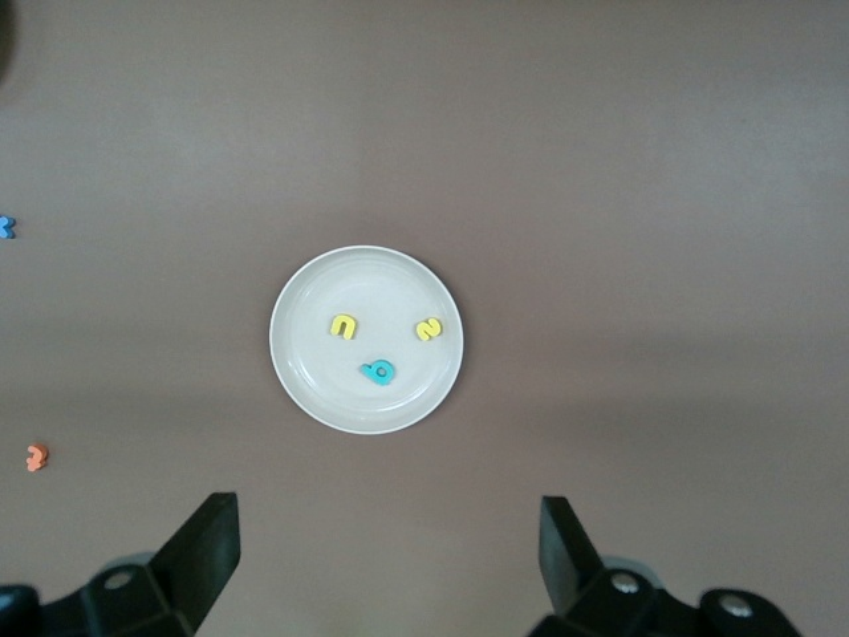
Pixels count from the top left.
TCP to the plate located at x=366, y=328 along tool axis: 38.5 centimeters.
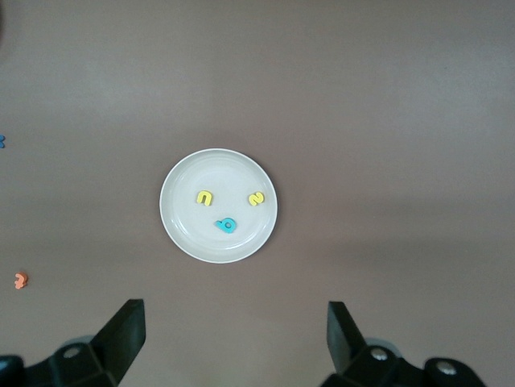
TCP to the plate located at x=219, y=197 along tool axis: 38.4 centimeters.
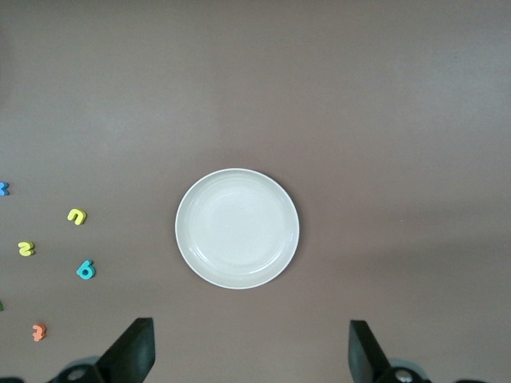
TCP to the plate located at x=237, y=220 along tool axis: 38.9 centimeters.
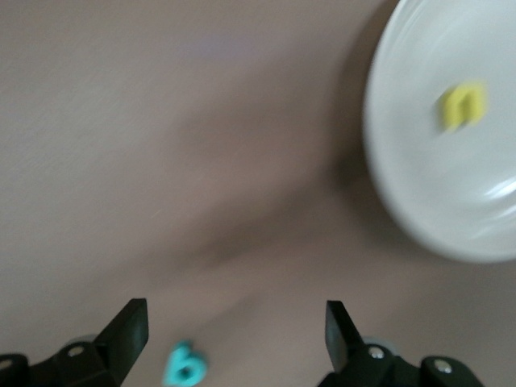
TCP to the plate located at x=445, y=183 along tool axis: 5.2 centimeters.
